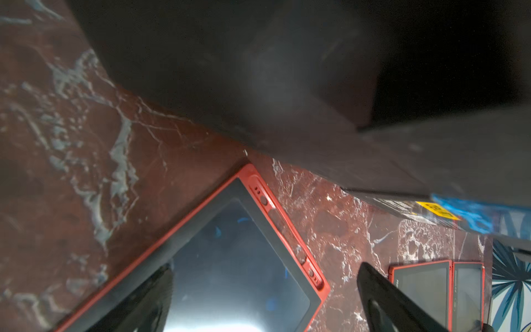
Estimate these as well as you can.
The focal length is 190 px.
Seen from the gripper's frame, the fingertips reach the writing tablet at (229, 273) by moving 0.025 meters left, 0.035 meters down and 0.023 meters forward.
